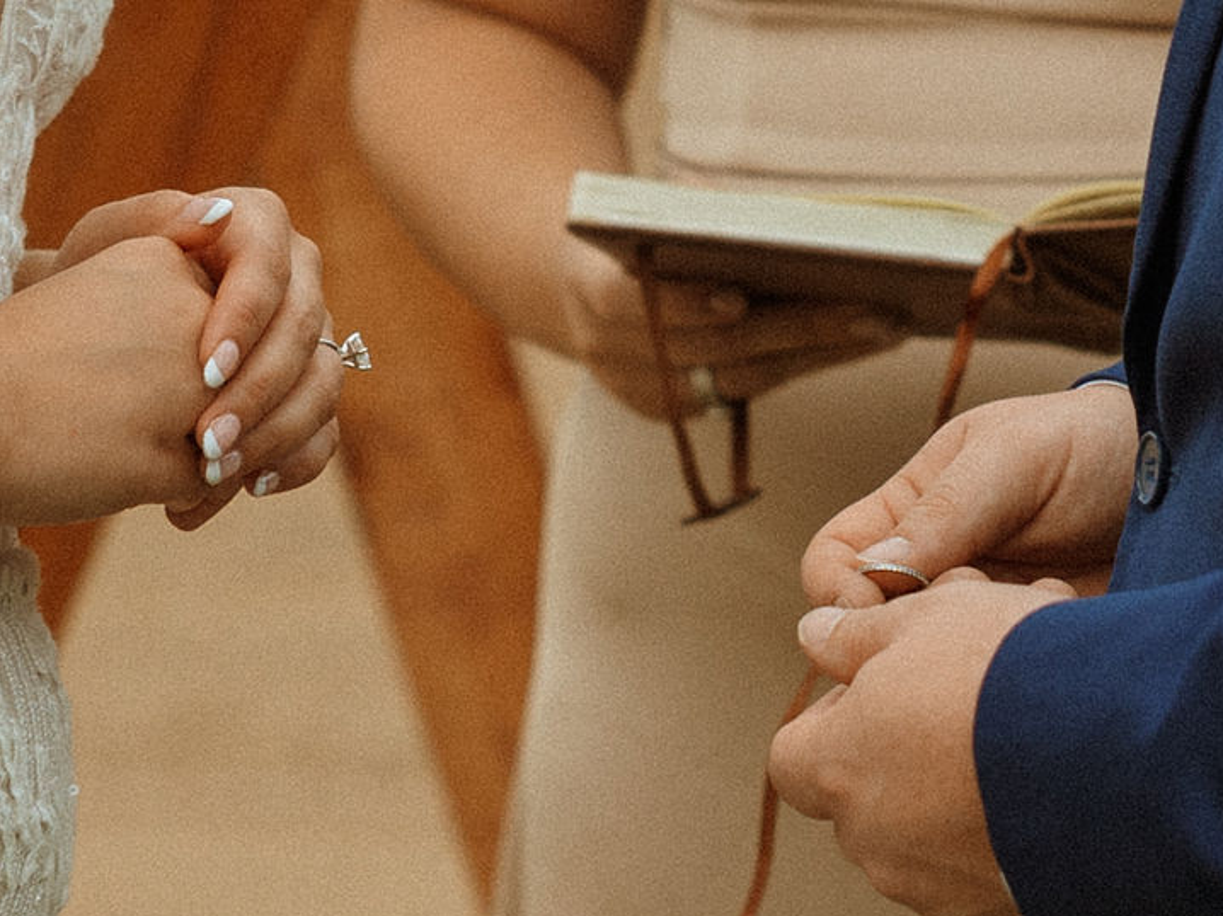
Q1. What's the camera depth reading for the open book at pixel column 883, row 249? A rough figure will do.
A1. That's 1171 mm.

